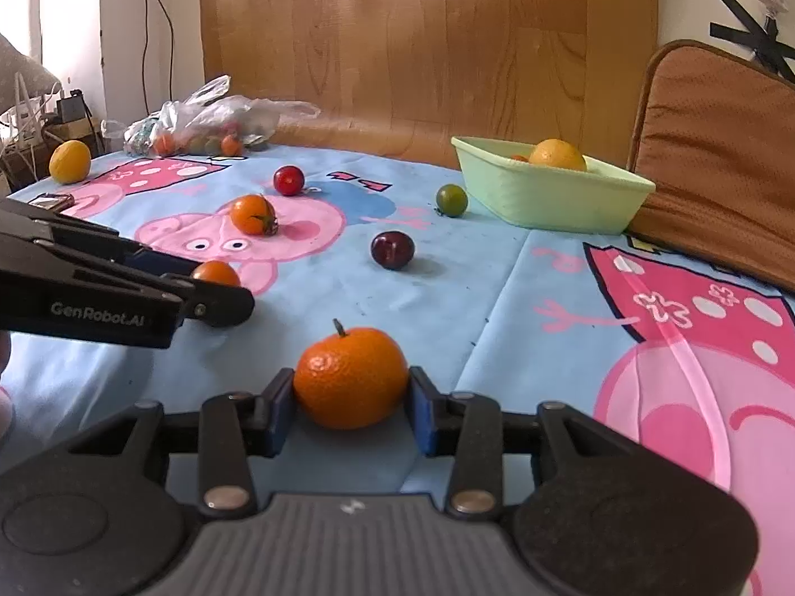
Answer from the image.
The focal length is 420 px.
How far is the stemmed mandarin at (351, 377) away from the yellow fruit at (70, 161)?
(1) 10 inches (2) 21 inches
2

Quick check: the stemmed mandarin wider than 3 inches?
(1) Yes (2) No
2

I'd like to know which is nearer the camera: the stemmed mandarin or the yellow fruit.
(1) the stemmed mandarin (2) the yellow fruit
1

